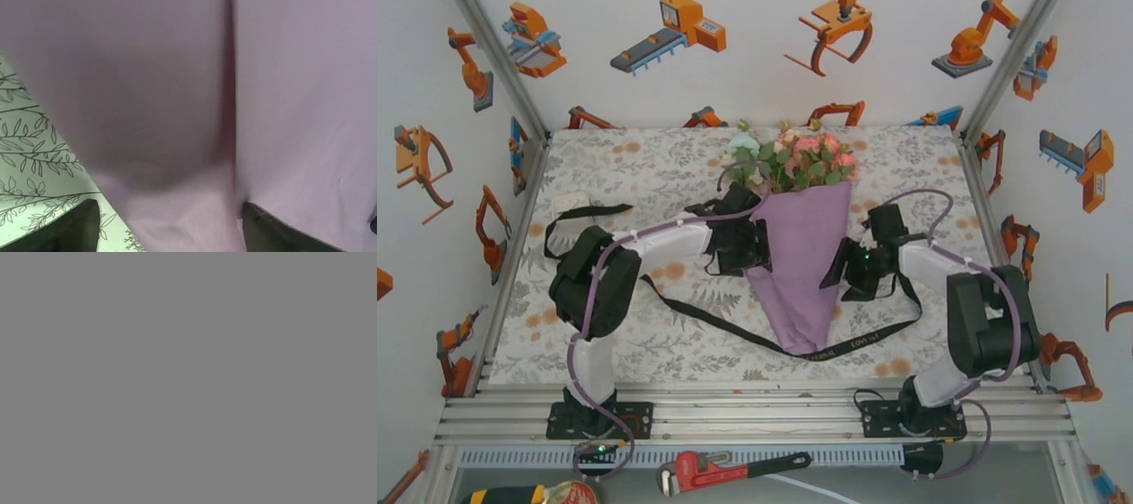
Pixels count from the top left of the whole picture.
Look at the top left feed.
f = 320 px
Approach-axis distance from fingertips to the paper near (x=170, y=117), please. 21 millimeters
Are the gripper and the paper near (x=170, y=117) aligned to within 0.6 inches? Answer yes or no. no
